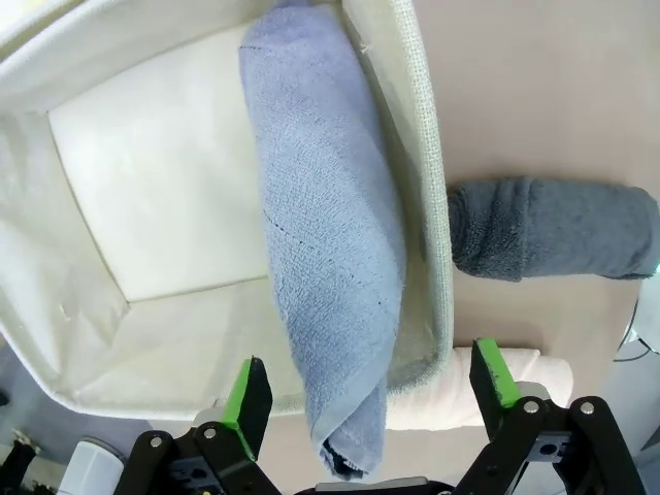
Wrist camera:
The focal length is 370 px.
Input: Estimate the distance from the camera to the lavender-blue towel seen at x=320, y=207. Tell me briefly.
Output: Looks like 15.0 cm.
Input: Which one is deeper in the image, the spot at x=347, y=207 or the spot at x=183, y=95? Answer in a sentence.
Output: The spot at x=183, y=95 is farther.
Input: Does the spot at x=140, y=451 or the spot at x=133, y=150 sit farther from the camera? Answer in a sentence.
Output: The spot at x=133, y=150 lies farther out.
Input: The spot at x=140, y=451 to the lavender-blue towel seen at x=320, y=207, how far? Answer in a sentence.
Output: I'd say 11.0 cm.
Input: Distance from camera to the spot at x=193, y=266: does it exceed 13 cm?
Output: yes
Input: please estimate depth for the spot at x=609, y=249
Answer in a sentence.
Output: It's roughly 22.2 cm from the lens.
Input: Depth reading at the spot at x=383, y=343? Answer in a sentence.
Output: It's roughly 14.7 cm from the lens.
